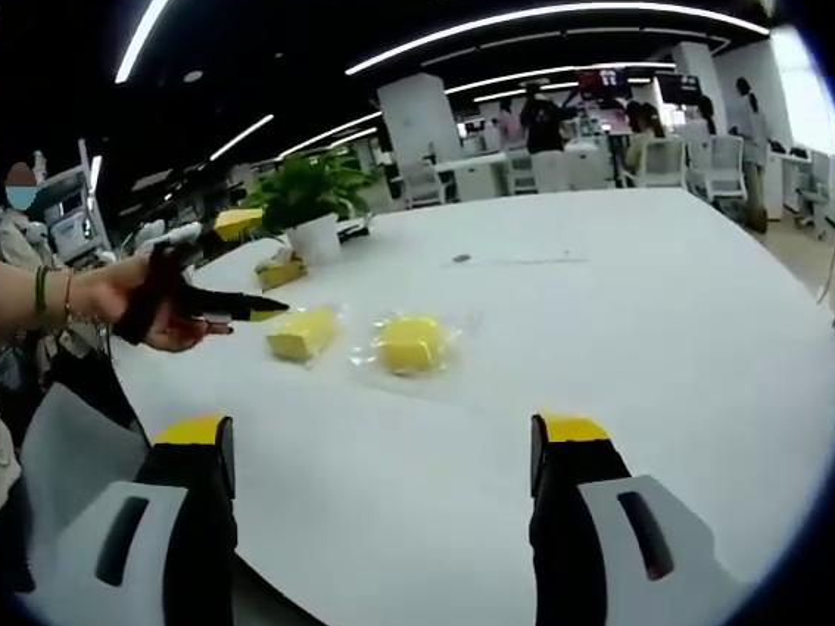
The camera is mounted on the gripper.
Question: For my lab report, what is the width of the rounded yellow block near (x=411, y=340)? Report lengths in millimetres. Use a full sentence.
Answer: Side to side, the width of the rounded yellow block near (x=411, y=340) is about 76 mm.

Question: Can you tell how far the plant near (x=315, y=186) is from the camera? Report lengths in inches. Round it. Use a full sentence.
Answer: Seen from the camera, the plant near (x=315, y=186) lies at a depth of 32 in.

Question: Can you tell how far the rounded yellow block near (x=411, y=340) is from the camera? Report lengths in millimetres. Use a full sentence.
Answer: The camera sees the rounded yellow block near (x=411, y=340) at a depth of 338 mm.

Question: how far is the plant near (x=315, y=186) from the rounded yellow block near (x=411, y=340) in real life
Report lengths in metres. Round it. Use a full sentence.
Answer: A straight line from the rounded yellow block near (x=411, y=340) to the plant near (x=315, y=186) would be 0.61 m long.

